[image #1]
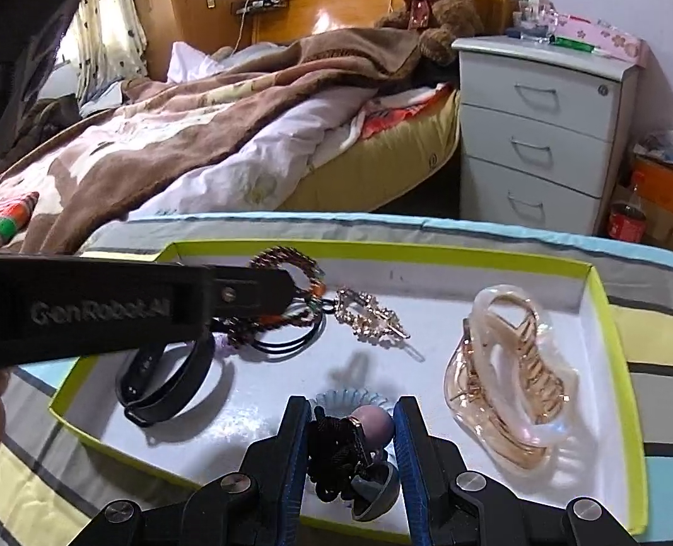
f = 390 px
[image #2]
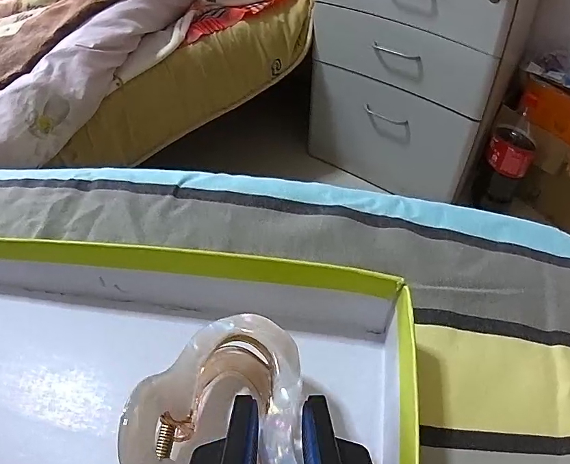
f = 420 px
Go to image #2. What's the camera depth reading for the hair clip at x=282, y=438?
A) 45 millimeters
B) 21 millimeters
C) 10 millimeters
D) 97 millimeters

D) 97 millimeters

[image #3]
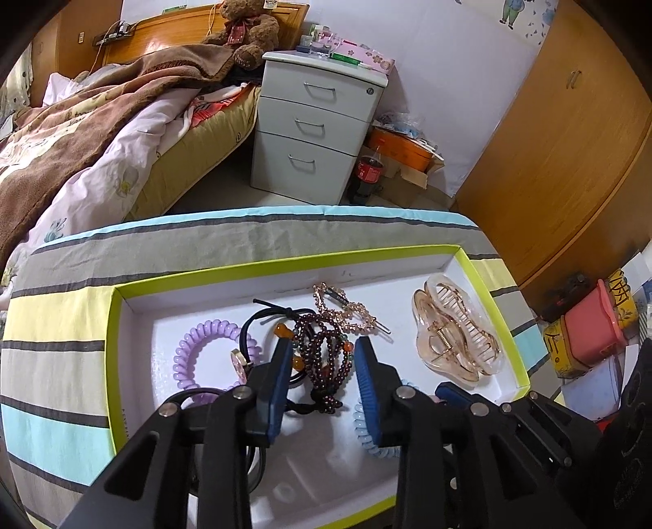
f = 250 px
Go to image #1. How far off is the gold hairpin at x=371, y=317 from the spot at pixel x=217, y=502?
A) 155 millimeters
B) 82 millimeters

A) 155 millimeters

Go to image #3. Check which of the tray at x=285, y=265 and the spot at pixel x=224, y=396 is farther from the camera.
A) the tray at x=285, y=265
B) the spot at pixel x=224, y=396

A) the tray at x=285, y=265

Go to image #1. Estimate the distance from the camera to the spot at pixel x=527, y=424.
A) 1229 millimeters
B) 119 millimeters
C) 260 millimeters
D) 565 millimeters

B) 119 millimeters

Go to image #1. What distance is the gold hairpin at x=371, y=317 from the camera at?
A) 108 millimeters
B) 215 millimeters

B) 215 millimeters

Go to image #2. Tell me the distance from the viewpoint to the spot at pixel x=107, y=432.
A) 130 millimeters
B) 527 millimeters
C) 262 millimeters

A) 130 millimeters

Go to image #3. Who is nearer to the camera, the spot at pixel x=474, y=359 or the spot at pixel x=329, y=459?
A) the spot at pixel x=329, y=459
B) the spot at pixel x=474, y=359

A) the spot at pixel x=329, y=459

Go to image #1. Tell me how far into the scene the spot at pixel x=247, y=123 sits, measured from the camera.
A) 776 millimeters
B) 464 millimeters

A) 776 millimeters

